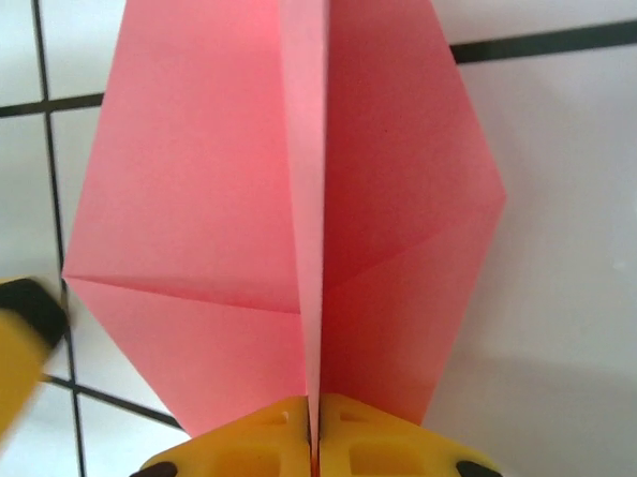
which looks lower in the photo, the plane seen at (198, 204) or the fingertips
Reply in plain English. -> The fingertips are lower in the photo.
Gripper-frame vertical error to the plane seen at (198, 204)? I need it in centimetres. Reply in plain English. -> In the gripper frame, the vertical correction needed to align with the plane seen at (198, 204) is 4.2 centimetres up.
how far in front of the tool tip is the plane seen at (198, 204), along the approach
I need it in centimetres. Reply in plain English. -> In the gripper's forward direction, the gap from the tips to the plane seen at (198, 204) measures 2.2 centimetres.
